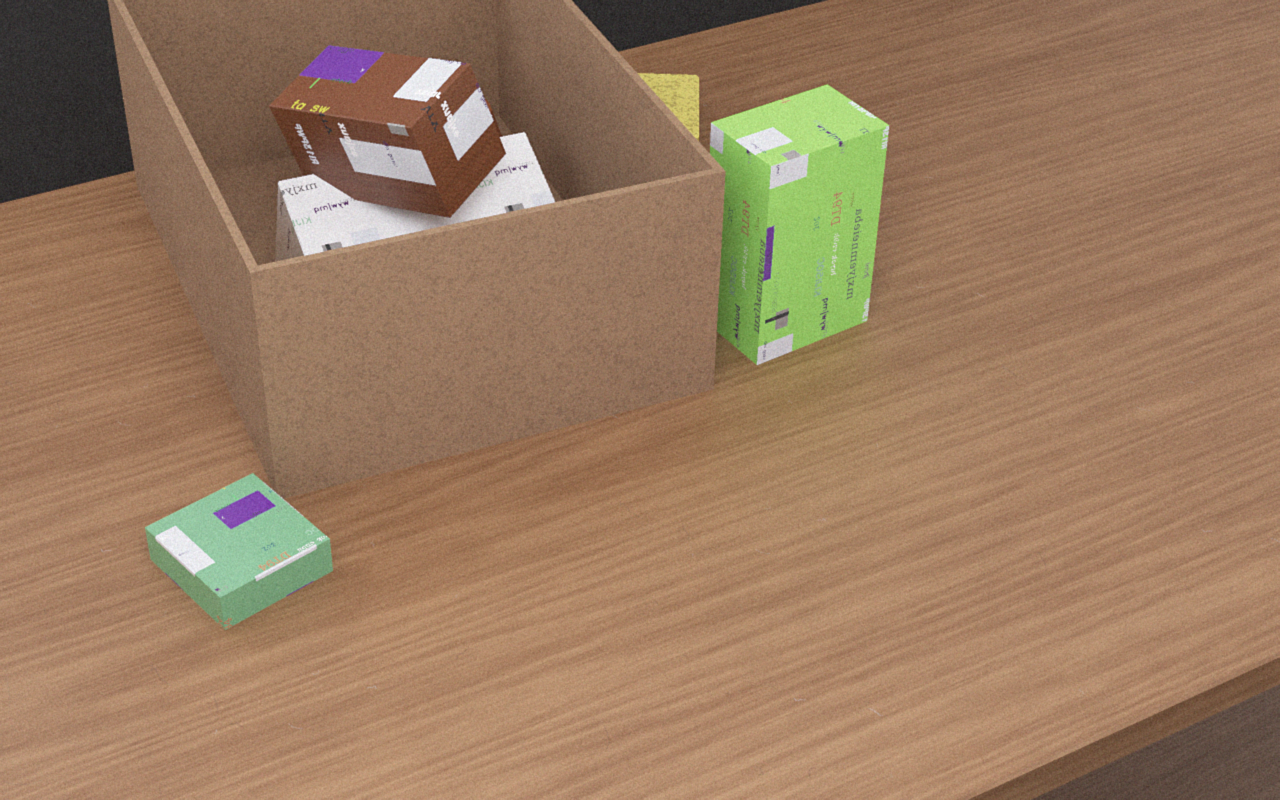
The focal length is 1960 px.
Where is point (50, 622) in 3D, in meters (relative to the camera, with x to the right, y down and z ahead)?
(-0.339, 0.128, 1.128)

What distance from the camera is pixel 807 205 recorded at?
1281mm

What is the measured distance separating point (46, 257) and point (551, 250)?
0.444m

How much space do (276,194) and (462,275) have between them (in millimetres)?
370

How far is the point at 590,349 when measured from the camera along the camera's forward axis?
49.25 inches

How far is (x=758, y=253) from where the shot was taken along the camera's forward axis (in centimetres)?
128.8

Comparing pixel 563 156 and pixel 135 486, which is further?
pixel 563 156

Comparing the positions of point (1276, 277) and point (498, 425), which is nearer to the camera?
point (498, 425)

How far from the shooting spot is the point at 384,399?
120.6 cm

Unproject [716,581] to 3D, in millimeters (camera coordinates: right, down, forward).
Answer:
(46, 108, 1167)

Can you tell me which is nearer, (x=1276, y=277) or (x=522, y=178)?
(x=522, y=178)

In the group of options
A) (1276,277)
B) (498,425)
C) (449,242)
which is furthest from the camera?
(1276,277)

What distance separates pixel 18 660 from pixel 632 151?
523 mm

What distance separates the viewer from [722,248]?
132.4 centimetres

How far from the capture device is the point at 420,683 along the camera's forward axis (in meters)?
1.096

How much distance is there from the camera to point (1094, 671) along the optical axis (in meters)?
1.114

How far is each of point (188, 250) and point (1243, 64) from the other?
930 mm

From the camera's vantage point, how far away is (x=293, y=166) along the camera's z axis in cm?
152.7

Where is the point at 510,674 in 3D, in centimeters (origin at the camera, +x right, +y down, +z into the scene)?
(-7.3, 15.5, 110.3)

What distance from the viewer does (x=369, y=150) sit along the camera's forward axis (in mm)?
1244

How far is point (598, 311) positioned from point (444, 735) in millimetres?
304

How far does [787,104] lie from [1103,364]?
284 millimetres

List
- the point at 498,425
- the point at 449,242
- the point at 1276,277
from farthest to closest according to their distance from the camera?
the point at 1276,277
the point at 498,425
the point at 449,242
